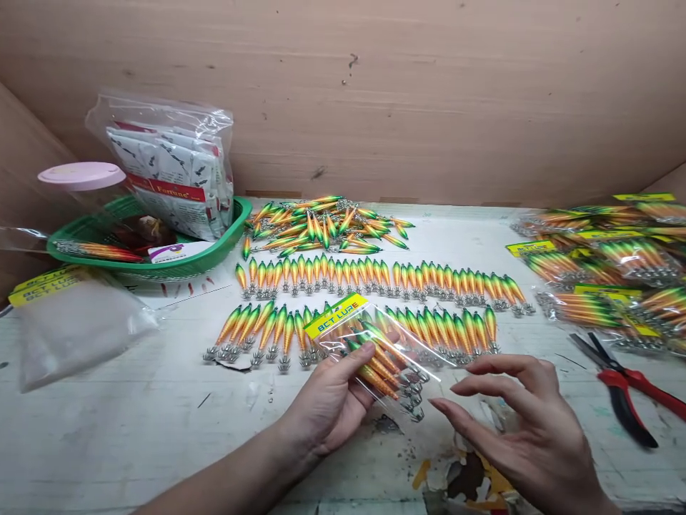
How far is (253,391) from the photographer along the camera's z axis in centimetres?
27.4

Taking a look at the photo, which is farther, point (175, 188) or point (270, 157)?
point (270, 157)

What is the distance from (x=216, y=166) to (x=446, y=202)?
0.488 metres

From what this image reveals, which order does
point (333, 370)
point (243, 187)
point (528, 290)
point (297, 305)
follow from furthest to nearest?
point (243, 187)
point (528, 290)
point (297, 305)
point (333, 370)

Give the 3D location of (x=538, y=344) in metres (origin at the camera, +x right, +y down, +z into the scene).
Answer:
(0.297, 0.175, 0.344)

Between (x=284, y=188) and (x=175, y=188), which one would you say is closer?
(x=175, y=188)

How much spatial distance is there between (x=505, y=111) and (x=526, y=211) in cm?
33.3

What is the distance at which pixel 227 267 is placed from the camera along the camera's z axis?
0.428 m

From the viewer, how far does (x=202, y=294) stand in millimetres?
375

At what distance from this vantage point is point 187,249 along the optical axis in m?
0.416

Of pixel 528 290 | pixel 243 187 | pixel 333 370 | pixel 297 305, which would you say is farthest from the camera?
pixel 243 187

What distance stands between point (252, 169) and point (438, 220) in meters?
0.463

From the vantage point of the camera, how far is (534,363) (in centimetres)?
18.4

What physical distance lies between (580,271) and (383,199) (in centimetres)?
43.3

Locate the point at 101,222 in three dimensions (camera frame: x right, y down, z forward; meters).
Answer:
(-0.401, -0.076, 0.367)

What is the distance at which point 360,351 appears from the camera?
231mm

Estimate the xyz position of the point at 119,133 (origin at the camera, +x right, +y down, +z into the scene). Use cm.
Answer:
(-32.8, -24.2, 32.5)

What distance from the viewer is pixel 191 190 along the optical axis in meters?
0.366

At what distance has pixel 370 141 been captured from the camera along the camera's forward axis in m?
0.404

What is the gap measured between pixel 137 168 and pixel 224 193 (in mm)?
128

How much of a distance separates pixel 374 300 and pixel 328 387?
199 millimetres

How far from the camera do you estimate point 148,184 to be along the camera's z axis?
0.375 metres

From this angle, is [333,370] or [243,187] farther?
[243,187]
